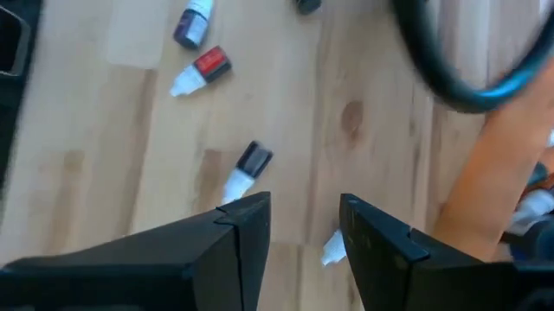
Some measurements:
Q: Quick check: is the cap at 189,82 too wide for fingers that open to 1.3 inches?
A: no
Q: In the wrist camera's frame, what's the left/right, up/down and forward/back translation from the cap at 189,82 to the bottle at 191,30?
A: right 0.1 inches; up 1.5 inches; back 0.0 inches
